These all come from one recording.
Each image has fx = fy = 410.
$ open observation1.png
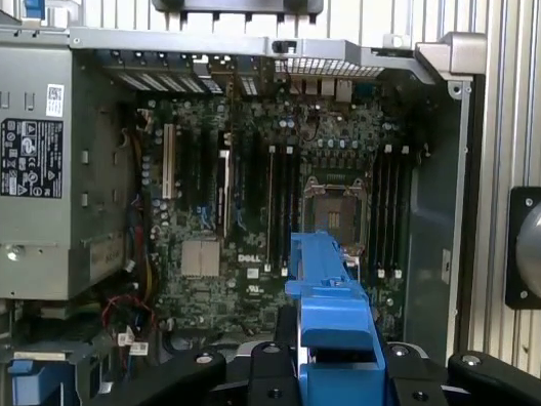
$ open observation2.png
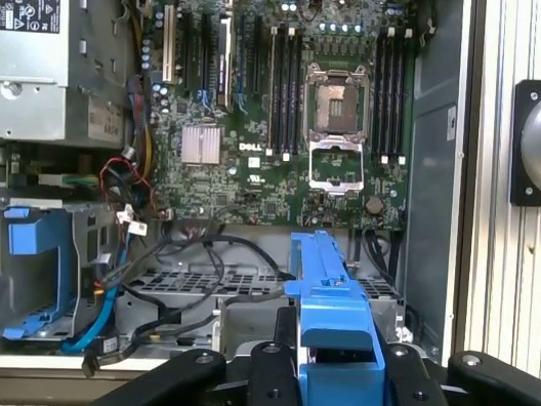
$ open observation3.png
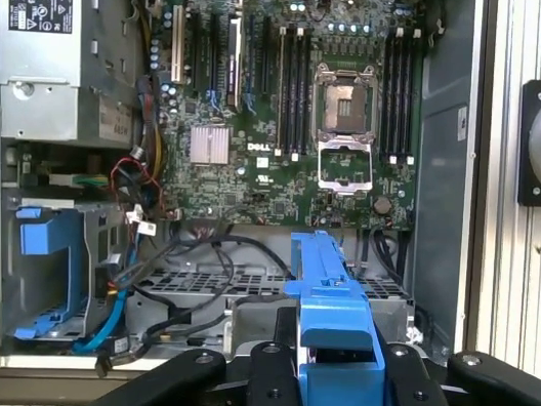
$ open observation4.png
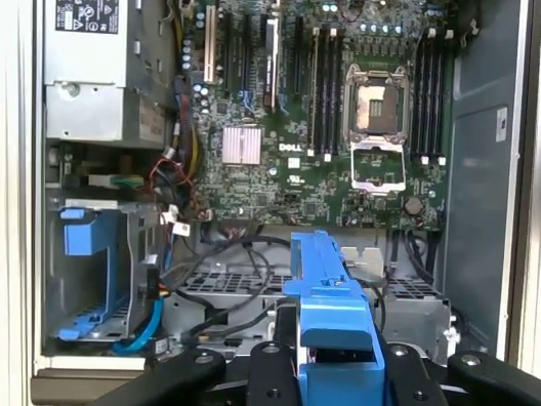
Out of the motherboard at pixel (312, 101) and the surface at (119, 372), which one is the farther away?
the motherboard at pixel (312, 101)
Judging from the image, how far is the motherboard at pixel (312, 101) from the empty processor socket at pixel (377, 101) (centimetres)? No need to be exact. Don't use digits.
eight centimetres
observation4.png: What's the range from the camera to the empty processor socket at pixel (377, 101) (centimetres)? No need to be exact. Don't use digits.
forty-eight centimetres
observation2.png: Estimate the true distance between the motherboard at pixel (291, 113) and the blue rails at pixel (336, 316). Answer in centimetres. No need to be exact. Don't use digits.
forty centimetres
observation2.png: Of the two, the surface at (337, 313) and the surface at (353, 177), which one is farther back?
the surface at (353, 177)
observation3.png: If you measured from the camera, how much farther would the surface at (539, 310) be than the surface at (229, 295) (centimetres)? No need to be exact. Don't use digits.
ten centimetres
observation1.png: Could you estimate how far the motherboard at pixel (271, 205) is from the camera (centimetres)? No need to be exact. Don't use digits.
forty-nine centimetres
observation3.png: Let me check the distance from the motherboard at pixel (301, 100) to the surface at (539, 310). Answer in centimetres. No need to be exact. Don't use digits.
forty-two centimetres
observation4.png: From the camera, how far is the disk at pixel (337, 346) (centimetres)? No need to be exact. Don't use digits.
ten centimetres
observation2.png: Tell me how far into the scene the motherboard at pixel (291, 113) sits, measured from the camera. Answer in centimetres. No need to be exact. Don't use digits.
forty-eight centimetres
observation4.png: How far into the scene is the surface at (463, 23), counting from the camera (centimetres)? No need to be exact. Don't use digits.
forty-six centimetres
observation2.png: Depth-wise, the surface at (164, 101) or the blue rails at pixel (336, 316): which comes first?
the blue rails at pixel (336, 316)
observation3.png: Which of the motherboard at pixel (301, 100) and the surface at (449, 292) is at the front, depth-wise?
the surface at (449, 292)
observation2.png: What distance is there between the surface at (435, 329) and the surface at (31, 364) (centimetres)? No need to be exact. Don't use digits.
thirty-six centimetres
